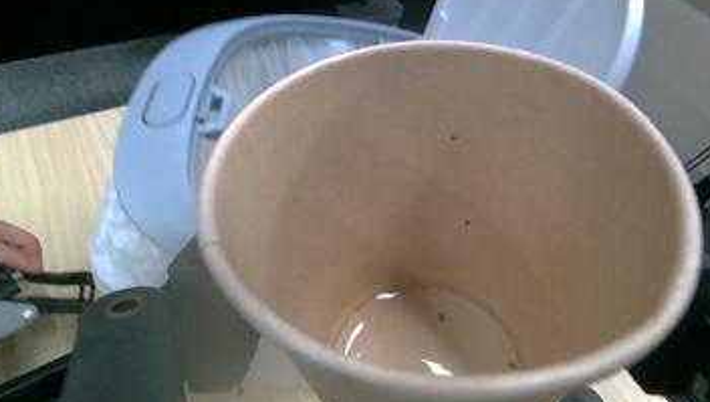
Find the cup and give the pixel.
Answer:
(448, 194)

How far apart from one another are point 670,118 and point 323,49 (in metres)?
1.459

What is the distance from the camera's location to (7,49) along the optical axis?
51.76 inches

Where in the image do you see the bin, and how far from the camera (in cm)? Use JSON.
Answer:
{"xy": [170, 116], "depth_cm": 22.0}

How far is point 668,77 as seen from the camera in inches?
50.62

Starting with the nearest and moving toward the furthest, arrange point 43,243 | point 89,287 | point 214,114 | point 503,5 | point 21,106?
1. point 503,5
2. point 214,114
3. point 89,287
4. point 43,243
5. point 21,106

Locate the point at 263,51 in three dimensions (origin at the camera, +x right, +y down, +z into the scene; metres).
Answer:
(-0.061, -0.100, 0.293)

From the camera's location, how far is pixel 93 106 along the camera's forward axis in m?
1.406

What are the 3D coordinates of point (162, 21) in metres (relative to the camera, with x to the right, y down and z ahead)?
(-0.637, -0.597, 1.467)

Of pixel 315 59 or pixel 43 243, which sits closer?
pixel 315 59

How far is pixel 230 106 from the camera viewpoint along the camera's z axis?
0.242m

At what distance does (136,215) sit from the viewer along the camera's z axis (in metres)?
0.192

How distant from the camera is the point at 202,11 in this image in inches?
59.12

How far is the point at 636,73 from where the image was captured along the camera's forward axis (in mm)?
1375

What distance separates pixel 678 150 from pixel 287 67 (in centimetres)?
149.5

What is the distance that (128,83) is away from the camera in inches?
58.09

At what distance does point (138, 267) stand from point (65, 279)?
8.37 inches

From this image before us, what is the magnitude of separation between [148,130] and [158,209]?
0.153 ft

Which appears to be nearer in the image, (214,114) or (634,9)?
(634,9)
